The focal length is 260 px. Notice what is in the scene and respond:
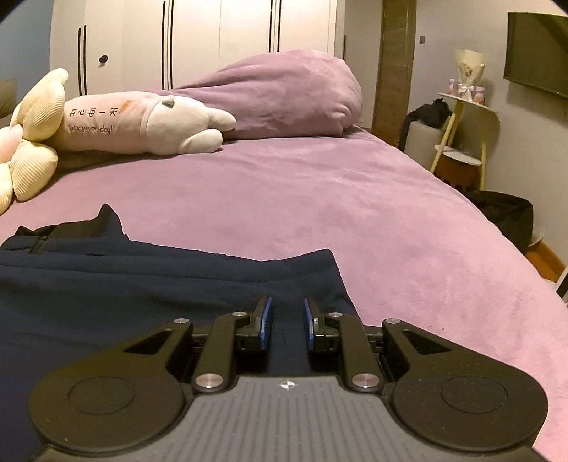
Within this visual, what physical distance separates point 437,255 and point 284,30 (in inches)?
76.69

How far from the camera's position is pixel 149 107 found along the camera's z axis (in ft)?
1.500

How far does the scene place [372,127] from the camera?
11.000 feet

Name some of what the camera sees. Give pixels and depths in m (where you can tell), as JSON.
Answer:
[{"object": "side table", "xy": [464, 156], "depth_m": 1.517}, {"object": "garment", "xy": [124, 284]}, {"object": "purple pillow", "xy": [284, 96], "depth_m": 0.570}, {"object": "long pink plush pillow", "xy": [142, 121], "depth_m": 0.452}]

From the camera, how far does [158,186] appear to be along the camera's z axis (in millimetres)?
371

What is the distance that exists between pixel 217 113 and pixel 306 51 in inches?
12.85

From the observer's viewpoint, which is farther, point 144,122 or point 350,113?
point 350,113

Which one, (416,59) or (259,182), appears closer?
(259,182)

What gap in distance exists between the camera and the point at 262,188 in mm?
354

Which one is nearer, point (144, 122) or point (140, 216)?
point (140, 216)

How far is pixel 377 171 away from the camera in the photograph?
1.398 feet

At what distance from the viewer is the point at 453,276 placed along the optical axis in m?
0.215

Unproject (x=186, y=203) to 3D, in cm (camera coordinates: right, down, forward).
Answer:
(-13.1, -4.7, 31.9)

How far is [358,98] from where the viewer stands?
652 mm

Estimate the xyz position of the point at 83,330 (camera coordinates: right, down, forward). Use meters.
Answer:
(-0.124, 0.054, 0.117)

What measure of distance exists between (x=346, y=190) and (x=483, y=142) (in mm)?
1808

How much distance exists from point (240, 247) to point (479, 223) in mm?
325

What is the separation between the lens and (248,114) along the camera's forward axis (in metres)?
0.575
